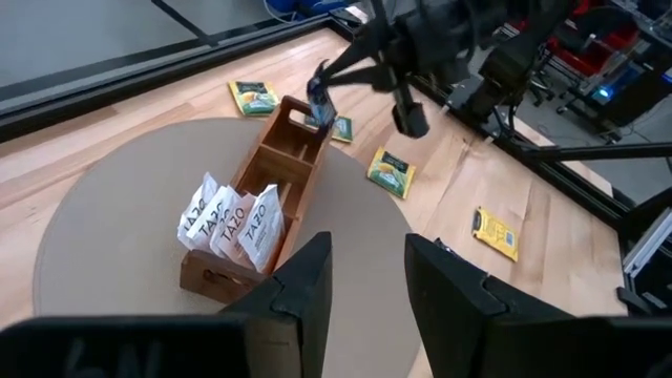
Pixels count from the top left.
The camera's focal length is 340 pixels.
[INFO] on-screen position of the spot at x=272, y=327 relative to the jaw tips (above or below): below
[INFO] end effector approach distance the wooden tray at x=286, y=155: 27.1 cm
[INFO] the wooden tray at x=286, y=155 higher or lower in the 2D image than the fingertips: higher
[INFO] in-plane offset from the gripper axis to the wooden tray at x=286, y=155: 6.9 cm left, 3.5 cm down
